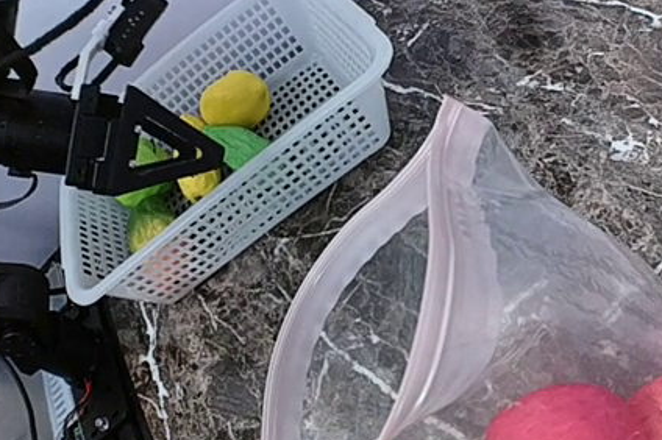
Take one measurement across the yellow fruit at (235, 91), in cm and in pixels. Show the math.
Real size ~ 5.8 cm
Opposite edges: (233, 125), (237, 71)
Size in pixels = sqrt((237 - 233)**2 + (125 - 71)**2) = 54 px
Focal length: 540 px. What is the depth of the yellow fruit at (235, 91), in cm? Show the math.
Distance from the camera = focal length * real size / size in pixels = 540 * 5.8 / 54 = 58.0 cm
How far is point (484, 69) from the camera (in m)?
0.485
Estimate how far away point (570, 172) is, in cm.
39.1
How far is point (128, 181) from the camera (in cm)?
30.1
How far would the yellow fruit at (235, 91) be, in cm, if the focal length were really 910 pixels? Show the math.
Distance from the camera = focal length * real size / size in pixels = 910 * 5.8 / 54 = 97.7 cm
